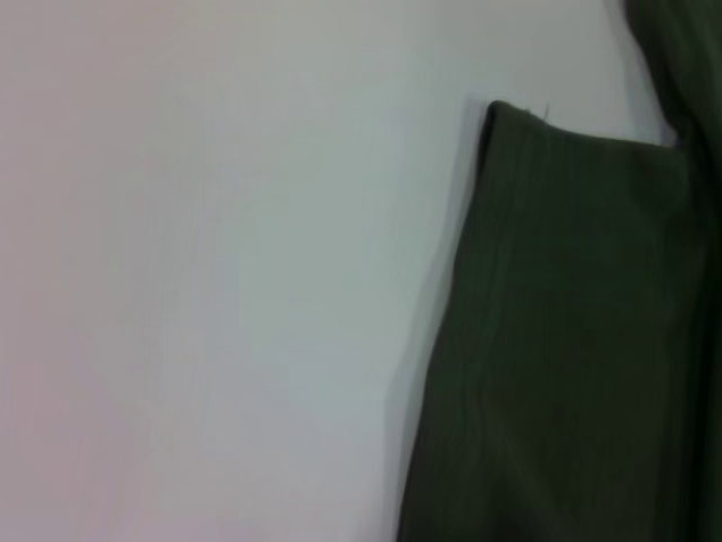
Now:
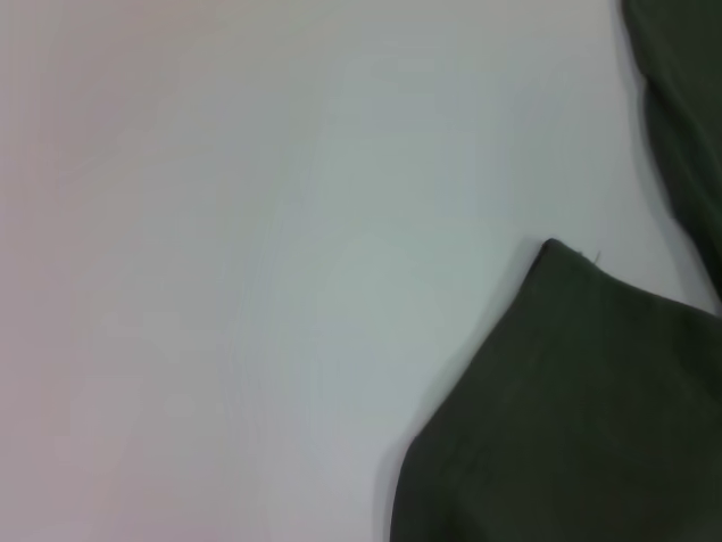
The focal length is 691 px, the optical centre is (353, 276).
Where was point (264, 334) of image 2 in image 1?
[172, 74]
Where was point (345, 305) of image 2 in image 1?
[268, 59]
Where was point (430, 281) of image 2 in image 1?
[367, 50]
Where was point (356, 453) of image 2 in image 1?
[269, 216]
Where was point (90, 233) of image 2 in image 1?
out of view
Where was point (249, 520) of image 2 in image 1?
[143, 268]
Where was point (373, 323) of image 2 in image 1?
[299, 84]
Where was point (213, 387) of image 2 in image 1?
[107, 122]
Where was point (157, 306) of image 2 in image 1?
[43, 21]
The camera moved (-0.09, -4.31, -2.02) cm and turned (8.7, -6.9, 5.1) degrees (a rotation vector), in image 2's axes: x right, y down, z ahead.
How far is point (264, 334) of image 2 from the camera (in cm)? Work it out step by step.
Same point in image 1: (172, 74)
Lens distortion: small
Corrected for the turn = (172, 74) rotated by (-8.7, 6.9, -5.1) degrees = (251, 200)
Parallax in y = 200 - 334 = -134 px
Pixels from centre = 200 - 276 = -76 px
Depth = (focal length * move down - pixels from centre * move ahead) / parallax = (691 * (-4.31) - (-76) * (-2.02)) / (-134) = (-2978.21 - 153.52) / (-134) = -3131.73 / (-134) = 23.4 cm
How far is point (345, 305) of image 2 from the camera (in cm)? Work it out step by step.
Same point in image 1: (268, 59)
Lens distortion: small
Corrected for the turn = (268, 59) rotated by (-8.7, 6.9, -5.1) degrees = (340, 176)
Parallax in y = 176 - 305 = -129 px
Pixels from centre = 176 - 276 = -100 px
Depth = (focal length * move down - pixels from centre * move ahead) / parallax = (691 * (-4.31) - (-100) * (-2.02)) / (-129) = (-2978.21 - 202) / (-129) = -3180.21 / (-129) = 24.7 cm
